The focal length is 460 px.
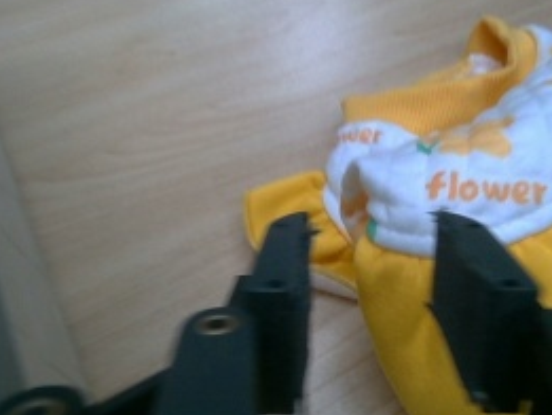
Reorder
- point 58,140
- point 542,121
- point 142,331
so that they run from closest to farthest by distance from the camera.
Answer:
1. point 542,121
2. point 142,331
3. point 58,140

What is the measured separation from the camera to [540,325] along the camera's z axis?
0.064 metres

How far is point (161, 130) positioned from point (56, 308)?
0.094m

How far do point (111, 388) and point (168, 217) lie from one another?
0.069 metres

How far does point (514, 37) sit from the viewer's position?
0.698ft

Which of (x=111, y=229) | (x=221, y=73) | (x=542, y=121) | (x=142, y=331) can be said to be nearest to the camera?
(x=542, y=121)

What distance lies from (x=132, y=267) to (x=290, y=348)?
0.119m

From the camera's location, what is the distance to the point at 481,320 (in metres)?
0.070

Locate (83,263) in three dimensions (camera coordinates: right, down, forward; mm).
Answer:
(-73, 22, 183)

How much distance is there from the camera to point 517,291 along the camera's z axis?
0.217 ft

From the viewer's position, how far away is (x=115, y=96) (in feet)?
0.778

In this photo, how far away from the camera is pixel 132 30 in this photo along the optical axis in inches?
10.52

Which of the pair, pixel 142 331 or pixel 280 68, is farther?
pixel 280 68

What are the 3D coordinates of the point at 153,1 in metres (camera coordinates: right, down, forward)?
(-0.072, -0.122, 0.284)

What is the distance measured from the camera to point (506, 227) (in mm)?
112

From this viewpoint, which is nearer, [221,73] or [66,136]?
[66,136]

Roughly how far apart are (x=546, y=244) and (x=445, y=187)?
0.100 feet

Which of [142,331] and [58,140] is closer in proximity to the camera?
[142,331]

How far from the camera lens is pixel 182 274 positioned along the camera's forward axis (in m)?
0.178

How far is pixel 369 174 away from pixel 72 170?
0.142m

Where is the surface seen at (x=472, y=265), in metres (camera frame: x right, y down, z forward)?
(0.033, 0.010, 0.074)

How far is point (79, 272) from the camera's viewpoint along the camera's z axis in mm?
181

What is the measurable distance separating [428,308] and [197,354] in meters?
0.054
